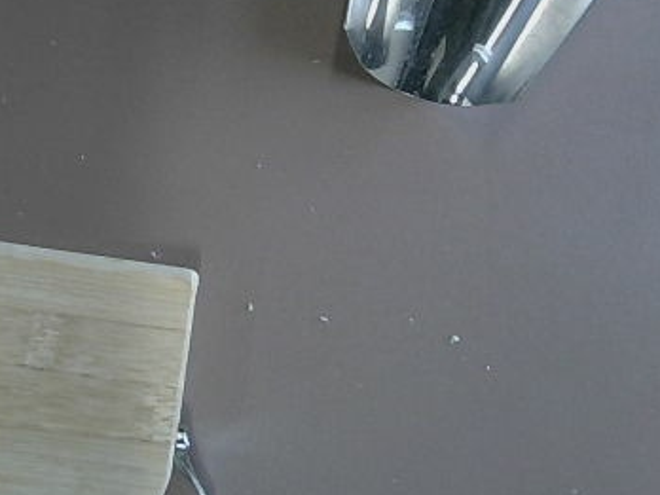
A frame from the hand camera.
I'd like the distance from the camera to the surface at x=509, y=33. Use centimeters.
Roughly 31.1 centimeters

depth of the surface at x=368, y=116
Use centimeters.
Roughly 33.2 centimeters

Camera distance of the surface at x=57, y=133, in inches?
Roughly 12.7 inches

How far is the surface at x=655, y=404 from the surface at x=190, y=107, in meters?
Roughly 0.218 meters

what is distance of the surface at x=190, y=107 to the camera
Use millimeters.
Roughly 326 millimeters

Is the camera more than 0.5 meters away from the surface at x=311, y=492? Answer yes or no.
No

